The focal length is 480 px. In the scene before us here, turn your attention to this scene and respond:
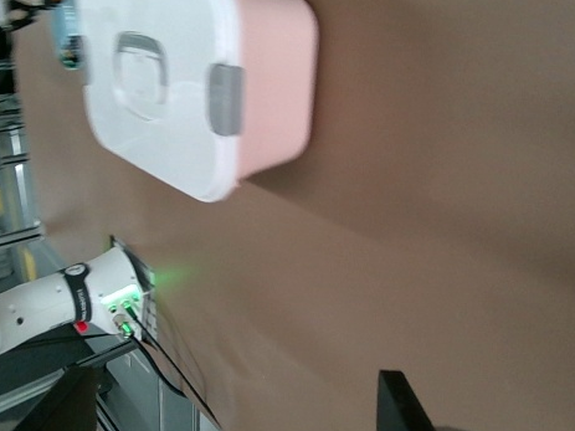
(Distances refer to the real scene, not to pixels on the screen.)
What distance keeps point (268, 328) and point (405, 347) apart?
0.254 m

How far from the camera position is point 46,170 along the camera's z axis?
1386 mm

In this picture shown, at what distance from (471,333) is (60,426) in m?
0.450

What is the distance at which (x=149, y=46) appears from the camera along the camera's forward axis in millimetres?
518

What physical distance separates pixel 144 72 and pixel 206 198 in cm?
16.5

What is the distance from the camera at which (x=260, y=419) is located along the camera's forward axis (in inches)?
33.10

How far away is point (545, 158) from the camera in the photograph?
0.401m

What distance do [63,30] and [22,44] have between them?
1.164ft

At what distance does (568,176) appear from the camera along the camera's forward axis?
39.3cm

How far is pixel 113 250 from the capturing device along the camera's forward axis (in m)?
1.107

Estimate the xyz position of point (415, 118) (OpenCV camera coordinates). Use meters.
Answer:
(0.126, -0.096, 0.478)

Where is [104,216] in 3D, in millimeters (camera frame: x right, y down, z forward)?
(-438, 3, 1137)

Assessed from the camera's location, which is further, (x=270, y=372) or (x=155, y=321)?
(x=155, y=321)

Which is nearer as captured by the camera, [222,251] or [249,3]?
[249,3]

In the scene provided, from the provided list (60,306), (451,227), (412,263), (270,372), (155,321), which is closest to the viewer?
(451,227)

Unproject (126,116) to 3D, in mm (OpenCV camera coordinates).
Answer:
(-204, -126, 598)

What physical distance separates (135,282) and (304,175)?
61.6 cm

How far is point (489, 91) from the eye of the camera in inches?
16.53

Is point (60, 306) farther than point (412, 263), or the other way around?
point (60, 306)

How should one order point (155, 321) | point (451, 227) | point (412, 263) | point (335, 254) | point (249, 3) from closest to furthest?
point (249, 3), point (451, 227), point (412, 263), point (335, 254), point (155, 321)

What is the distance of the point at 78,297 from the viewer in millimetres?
997

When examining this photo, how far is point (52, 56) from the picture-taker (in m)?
1.136

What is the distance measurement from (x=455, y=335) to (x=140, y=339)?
82.2 cm
